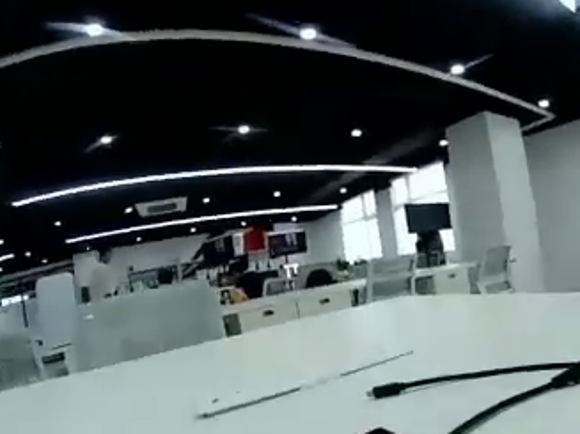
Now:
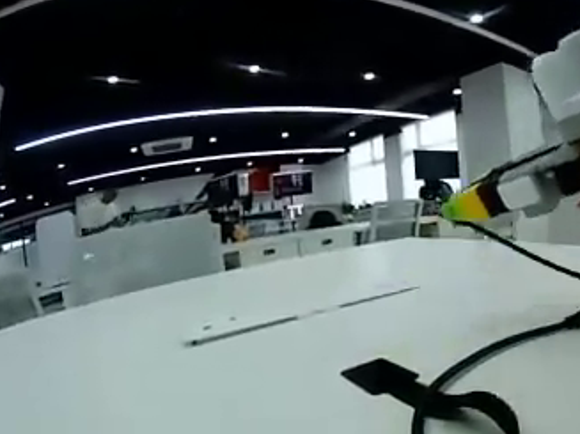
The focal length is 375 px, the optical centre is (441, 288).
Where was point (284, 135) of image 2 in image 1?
[276, 194]
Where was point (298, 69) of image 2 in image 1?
[287, 129]
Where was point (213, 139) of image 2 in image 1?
[207, 199]
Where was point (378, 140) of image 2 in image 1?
[369, 195]
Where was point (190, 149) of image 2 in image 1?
[185, 210]
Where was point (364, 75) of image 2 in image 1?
[352, 132]
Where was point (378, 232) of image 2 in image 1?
[375, 289]
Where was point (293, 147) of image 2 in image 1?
[286, 206]
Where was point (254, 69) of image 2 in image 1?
[244, 130]
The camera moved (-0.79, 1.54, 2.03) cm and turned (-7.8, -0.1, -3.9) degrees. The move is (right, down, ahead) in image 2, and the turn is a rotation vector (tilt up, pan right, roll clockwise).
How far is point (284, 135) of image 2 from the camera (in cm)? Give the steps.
Match in image 1: (276, 194)
Lens distortion: too large to triangulate
Depth by eye ≈ 563.3 cm
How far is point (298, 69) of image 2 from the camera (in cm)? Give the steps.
Match in image 1: (287, 129)
Lens distortion: too large to triangulate
Depth by eye ≈ 380.3 cm
